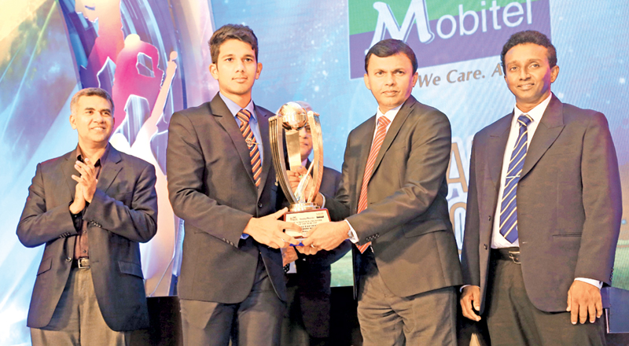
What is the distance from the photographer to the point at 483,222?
237 centimetres

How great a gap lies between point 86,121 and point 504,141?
2381 mm

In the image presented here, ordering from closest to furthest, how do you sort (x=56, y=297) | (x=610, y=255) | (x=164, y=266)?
1. (x=610, y=255)
2. (x=56, y=297)
3. (x=164, y=266)

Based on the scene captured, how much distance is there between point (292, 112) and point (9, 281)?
3.92 meters

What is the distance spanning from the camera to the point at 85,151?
10.3 feet

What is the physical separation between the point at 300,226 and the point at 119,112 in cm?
328

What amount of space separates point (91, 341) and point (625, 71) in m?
3.85

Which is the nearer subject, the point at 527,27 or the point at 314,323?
the point at 314,323

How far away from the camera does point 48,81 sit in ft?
16.3

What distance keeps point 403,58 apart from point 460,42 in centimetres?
172

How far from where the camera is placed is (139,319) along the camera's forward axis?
288cm

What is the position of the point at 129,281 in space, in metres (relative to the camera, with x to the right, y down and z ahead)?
(-1.04, 0.61, 2.88)

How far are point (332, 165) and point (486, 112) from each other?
1260 millimetres

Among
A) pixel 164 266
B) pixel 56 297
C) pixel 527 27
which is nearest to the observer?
pixel 56 297

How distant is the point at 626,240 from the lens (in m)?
3.46

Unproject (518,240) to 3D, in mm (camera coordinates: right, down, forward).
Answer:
(903, 298, 2264)

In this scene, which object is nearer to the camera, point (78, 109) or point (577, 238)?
point (577, 238)

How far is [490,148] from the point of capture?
8.19 feet

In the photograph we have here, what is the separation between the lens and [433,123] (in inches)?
93.7

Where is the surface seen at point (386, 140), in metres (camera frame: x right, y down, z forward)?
(0.34, -0.15, 2.42)

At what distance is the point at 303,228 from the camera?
223 centimetres

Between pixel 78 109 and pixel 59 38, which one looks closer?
pixel 78 109

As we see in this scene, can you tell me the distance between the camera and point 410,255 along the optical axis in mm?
2268
